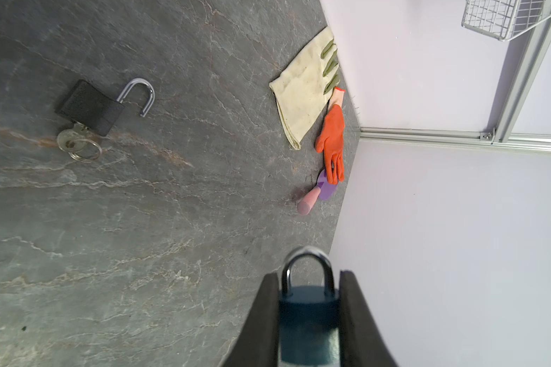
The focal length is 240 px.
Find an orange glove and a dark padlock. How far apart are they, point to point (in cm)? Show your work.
Orange glove: at (331, 139), depth ≈ 55.9 cm
Dark padlock: at (314, 301), depth ≈ 8.0 cm
Offset across the image ≈ 9.8 cm
Depth offset = 55.9 - 8.0 = 47.9 cm
Straight-line distance = √(offset across the image² + depth offset²) = √(9.8² + 47.9²) = 48.9 cm
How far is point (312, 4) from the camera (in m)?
0.465
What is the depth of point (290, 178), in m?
0.452
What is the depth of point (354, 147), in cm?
77.0
